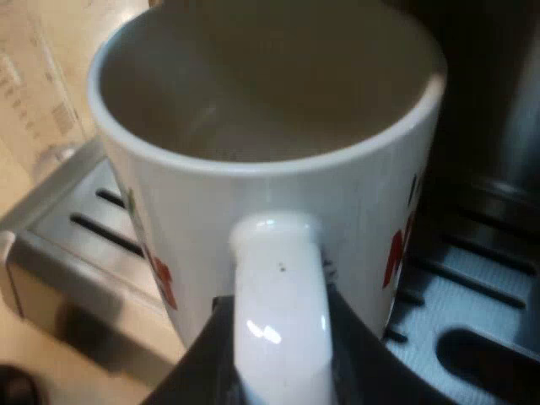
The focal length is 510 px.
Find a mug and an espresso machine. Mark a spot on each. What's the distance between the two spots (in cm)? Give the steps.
Mug: at (267, 126), depth ≈ 17.6 cm
Espresso machine: at (460, 343), depth ≈ 18.0 cm
Gap across the image ≈ 10.0 cm
Depth gap = 18.0 − 17.6 = 0.4 cm
Total distance = √(gap across the image² + depth gap²) = √(10.0² + 0.4²) = 10.0 cm
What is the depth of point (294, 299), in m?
0.09
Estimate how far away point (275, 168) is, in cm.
9.8
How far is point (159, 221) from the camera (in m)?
0.12
